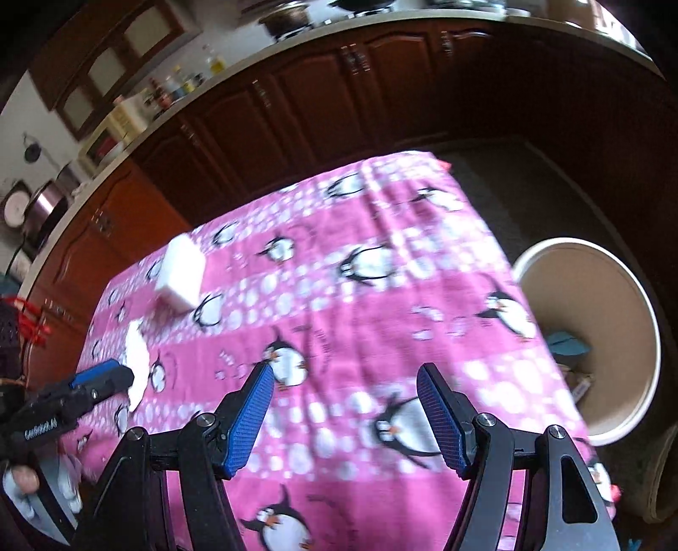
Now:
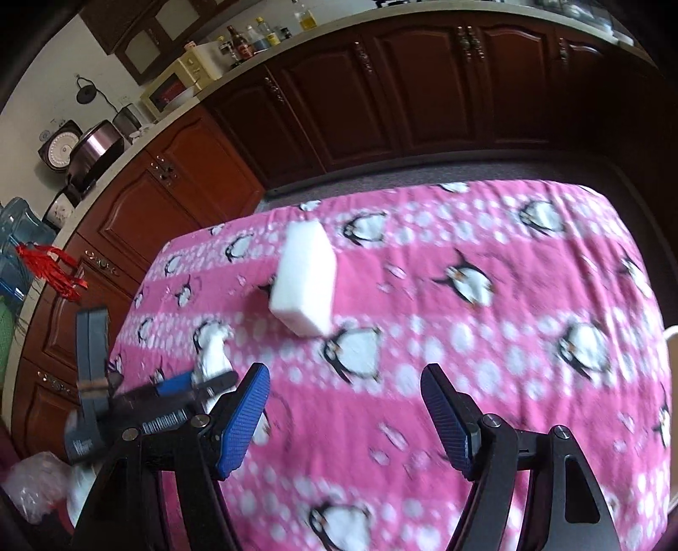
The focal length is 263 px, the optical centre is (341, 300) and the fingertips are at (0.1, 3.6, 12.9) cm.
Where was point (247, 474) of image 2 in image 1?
[154, 415]
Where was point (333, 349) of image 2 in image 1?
[198, 314]
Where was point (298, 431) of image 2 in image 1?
[179, 374]
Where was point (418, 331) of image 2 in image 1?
[244, 287]
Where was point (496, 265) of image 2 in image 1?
[299, 231]
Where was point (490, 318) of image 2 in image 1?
[289, 266]
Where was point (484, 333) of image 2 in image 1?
[284, 277]
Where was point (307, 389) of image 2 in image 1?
[184, 344]
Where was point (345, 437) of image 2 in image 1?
[202, 368]
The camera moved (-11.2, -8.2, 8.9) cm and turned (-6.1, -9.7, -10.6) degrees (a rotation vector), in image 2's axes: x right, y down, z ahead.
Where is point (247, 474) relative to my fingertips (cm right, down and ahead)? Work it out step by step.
Same point in image 1: (154, 415)
Lens distortion: too large to triangulate
Depth by eye: about 18.4 cm
Right of the camera: about -8.3 cm
Down from the camera: about 15.3 cm
From the fingertips = (right, down, depth) - fingertips = (-8.3, 15.3, 18.4) - (0.1, 3.6, 12.9) = (-8.4, 11.7, 5.5) cm
Between the fingers? no
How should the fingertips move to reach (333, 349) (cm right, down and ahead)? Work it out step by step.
Same point in image 1: (198, 314)
Lens distortion: noticeable, but triangulation still works here
With the camera's turn undone = (198, 314) rotated by (6.1, 9.7, 10.6) degrees = (253, 265)
Disparity in y = 265 - 349 = -84 px
Pixels from centre = 265 - 300 = -35 px
Depth = (focal length * move down - pixels from centre * move ahead) / disparity = (263 * (-8.2) - (-35) * 8.9) / (-84) = (-2156.6 - (-311.5)) / (-84) = -1845.1 / (-84) = 22.0 cm
Right of the camera = (x - centre x) * depth / focal length = (333 - 341) * 22.0 / 263 = -0.7 cm
Down from the camera = (y - centre y) * depth / focal length = (349 - 300) * 22.0 / 263 = 4.1 cm
From the fingertips = (right, down, depth) - fingertips = (-0.7, 4.1, 22.0) - (0.1, 3.6, 12.9) = (-0.8, 0.5, 9.1) cm
Between the fingers? no
